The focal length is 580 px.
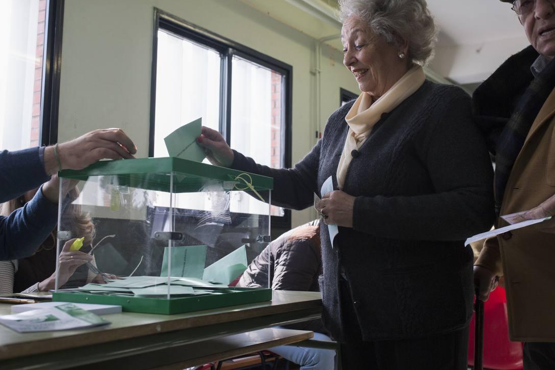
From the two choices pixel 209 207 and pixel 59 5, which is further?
pixel 59 5

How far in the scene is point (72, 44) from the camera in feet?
11.0

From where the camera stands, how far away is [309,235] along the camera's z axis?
282cm

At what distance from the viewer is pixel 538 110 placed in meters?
1.21

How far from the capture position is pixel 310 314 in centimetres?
145

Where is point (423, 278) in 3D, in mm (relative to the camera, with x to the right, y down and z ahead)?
(311, 199, 1237)

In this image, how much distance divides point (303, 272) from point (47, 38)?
6.40 feet

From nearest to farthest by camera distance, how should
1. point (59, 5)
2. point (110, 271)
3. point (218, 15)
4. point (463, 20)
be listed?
point (110, 271) → point (59, 5) → point (218, 15) → point (463, 20)

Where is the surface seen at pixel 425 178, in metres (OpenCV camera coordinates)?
(0.33, -0.01, 1.29)

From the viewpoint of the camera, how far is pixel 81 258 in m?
1.24

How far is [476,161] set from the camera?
4.05 feet

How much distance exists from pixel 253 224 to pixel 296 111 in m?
4.05

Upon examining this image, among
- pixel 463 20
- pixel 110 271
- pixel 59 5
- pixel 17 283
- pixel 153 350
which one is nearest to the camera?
pixel 153 350

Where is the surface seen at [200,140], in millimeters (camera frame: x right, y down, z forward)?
(-194, -110, 1454)

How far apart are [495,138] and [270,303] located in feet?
2.05

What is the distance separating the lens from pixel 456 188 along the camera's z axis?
4.01 feet

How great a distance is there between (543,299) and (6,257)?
138 centimetres

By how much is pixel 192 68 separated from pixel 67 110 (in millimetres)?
1315

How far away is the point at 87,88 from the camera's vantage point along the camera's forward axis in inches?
135

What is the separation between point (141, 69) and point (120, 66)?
17 cm

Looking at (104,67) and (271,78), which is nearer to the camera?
(104,67)

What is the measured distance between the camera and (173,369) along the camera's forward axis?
1.10m
